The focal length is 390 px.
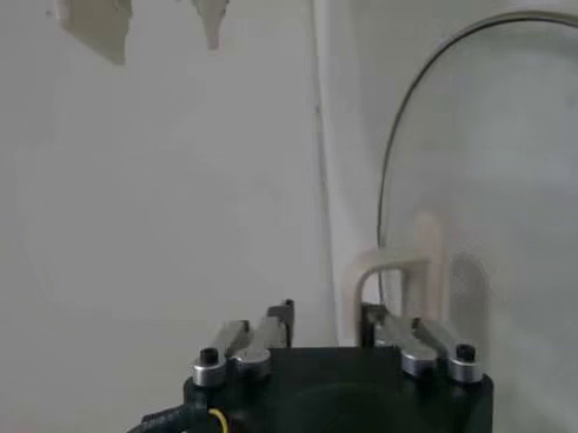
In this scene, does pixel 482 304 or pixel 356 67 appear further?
pixel 356 67

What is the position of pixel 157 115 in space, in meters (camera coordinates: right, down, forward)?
(-0.169, -0.129, 0.504)

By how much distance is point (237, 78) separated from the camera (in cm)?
51.2

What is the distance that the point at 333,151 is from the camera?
1.589 feet

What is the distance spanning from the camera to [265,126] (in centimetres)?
52.7

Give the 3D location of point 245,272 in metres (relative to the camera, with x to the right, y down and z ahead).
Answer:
(-0.062, 0.080, 0.554)

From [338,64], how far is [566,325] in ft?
1.12

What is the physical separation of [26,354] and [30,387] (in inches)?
1.89

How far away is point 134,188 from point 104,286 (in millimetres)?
139

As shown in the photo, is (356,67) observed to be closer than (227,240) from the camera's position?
Yes

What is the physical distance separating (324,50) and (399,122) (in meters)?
0.23

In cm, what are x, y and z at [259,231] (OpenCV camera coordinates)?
(-4.1, 2.1, 54.8)

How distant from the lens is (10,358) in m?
0.52

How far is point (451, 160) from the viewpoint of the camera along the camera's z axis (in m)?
0.22

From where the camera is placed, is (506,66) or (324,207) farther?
(324,207)

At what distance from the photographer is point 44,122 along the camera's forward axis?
0.49m

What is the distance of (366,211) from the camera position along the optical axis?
382 mm

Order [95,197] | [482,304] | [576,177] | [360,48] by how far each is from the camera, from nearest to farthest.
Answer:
[576,177], [482,304], [360,48], [95,197]

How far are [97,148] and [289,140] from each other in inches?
9.73

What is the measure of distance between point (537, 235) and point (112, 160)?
48.6 cm

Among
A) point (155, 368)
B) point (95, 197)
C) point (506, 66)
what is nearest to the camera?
point (506, 66)

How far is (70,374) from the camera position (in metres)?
0.54

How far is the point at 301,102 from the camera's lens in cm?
53.0
